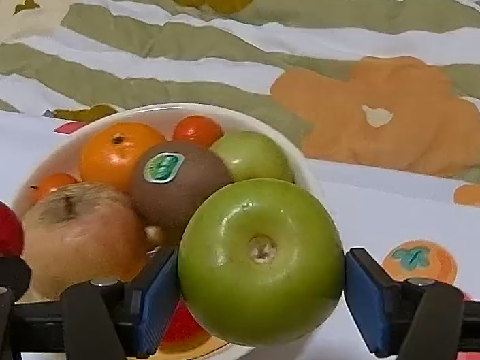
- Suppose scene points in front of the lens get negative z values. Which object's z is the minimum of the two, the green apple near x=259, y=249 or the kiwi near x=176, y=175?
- The kiwi.
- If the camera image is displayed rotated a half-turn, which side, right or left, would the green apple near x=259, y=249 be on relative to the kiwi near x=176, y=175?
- Left.
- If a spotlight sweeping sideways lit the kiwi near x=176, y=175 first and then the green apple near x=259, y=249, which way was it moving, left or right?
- Right.
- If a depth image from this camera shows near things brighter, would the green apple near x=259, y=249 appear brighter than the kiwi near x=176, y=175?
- Yes.
